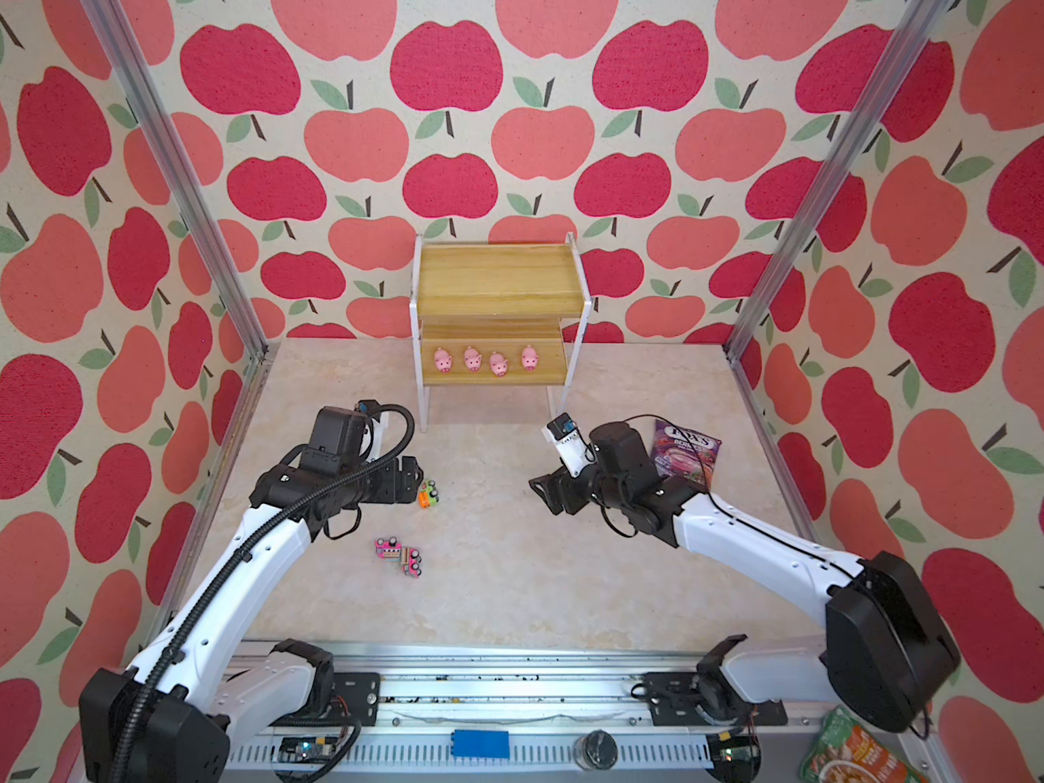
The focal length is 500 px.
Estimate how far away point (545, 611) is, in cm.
84.4
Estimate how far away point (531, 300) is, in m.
0.847
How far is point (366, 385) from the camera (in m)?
1.165
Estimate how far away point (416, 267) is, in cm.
86.1
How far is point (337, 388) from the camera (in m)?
1.157
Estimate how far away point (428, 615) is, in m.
0.836
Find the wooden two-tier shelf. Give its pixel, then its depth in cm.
(502, 313), 82.3 cm
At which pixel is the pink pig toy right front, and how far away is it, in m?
(472, 358), 0.959 m
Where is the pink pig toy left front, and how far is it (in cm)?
(442, 360), 95.8 cm
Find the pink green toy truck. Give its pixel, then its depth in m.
(411, 558), 0.874 m
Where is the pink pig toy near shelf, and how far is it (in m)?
(530, 357), 0.963 m
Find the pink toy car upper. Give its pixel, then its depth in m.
(390, 550), 0.885 m
